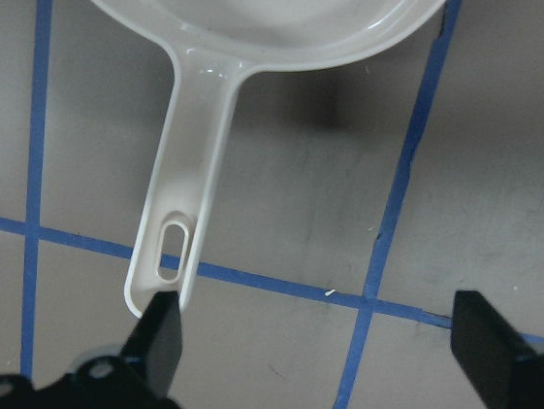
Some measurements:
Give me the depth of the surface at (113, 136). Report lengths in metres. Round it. Maybe 0.31 m.
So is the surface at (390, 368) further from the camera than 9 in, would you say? yep
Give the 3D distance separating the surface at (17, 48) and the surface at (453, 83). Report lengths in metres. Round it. 0.29 m
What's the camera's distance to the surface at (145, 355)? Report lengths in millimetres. The depth is 107 mm.
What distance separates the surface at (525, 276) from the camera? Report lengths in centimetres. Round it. I'd say 30 cm.
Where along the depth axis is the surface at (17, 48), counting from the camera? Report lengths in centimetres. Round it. The depth is 30 cm.
